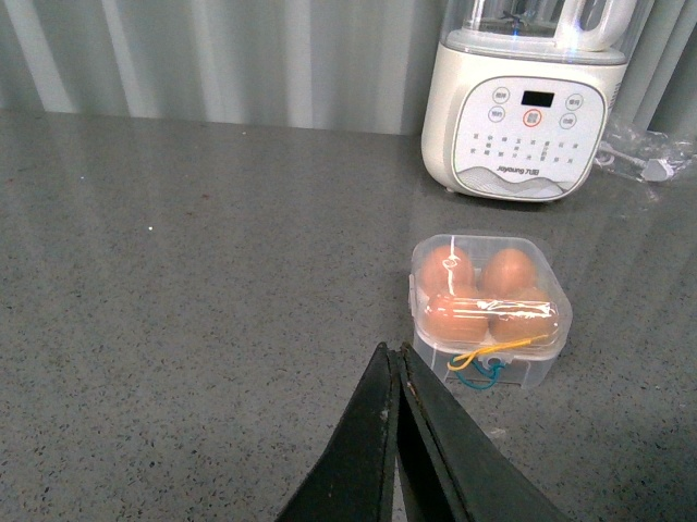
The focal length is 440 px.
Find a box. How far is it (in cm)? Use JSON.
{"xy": [487, 298], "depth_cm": 27.6}
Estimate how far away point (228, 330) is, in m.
0.326
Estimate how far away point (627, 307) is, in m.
0.382
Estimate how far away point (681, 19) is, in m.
0.626
